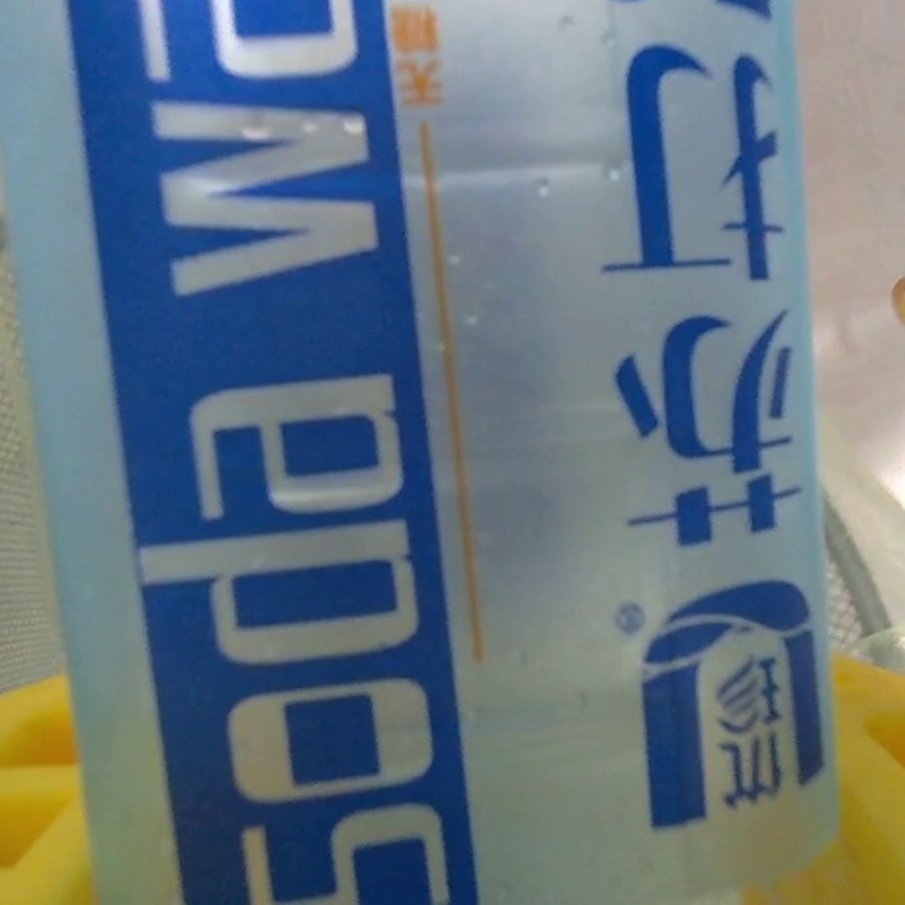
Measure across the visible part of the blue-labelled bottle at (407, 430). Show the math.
Real span ≈ 5.7 cm
Opposite edges: (42, 452), (811, 407)
Span in pixels = √((811 − 42)² + (452 − 407)²) = 770 px
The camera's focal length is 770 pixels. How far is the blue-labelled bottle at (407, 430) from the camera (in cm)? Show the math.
Depth = focal length × real span / span in pixels = 770 × 5.7 / 770 = 5.7 cm
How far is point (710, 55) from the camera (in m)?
0.06
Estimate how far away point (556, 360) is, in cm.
5.6
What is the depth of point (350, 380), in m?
0.05
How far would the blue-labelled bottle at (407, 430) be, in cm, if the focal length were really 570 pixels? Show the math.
Depth = focal length × real span / span in pixels = 570 × 5.7 / 770 = 4.2 cm
